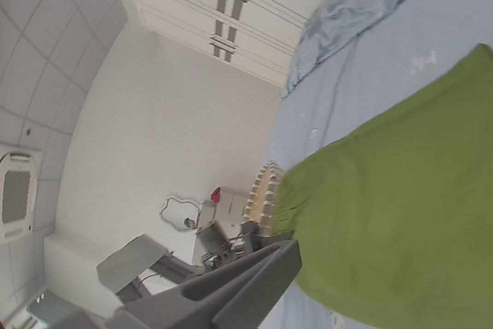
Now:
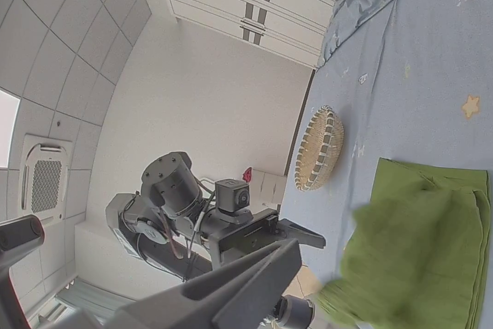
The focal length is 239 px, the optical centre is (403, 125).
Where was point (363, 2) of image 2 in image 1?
[323, 38]
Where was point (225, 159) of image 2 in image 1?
[194, 177]
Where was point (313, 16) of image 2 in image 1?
[283, 38]
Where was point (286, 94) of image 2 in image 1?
[258, 112]
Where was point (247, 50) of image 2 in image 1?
[218, 67]
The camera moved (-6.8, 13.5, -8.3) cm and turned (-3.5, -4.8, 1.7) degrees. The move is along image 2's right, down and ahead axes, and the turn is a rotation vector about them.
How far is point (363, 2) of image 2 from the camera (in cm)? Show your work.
In image 1: (323, 38)
Lens distortion: too large to triangulate
Estimated depth ≈ 87.9 cm
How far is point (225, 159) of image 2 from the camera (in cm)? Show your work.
In image 1: (194, 177)
Lens distortion: too large to triangulate
Estimated depth ≈ 278.4 cm
